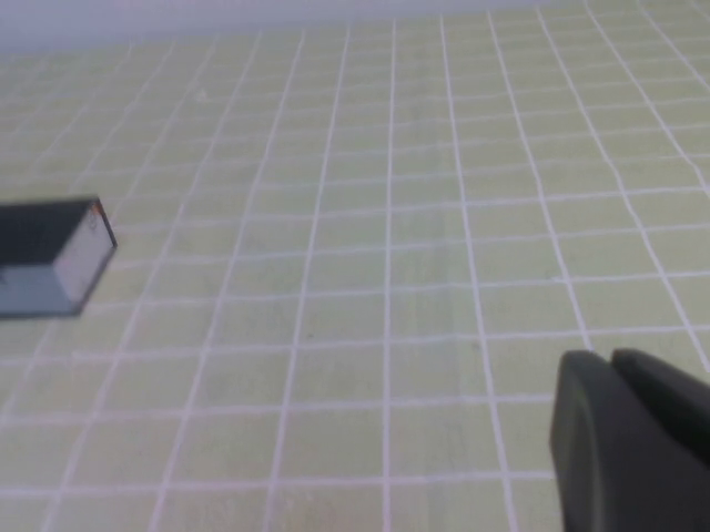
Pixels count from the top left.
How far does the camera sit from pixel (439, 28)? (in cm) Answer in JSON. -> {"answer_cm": 68.2}
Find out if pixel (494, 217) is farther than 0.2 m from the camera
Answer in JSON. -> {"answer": true}
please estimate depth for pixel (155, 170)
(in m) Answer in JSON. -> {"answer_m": 0.515}
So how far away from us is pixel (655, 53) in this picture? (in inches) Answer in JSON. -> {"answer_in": 22.4}
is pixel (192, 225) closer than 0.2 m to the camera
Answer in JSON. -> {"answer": false}
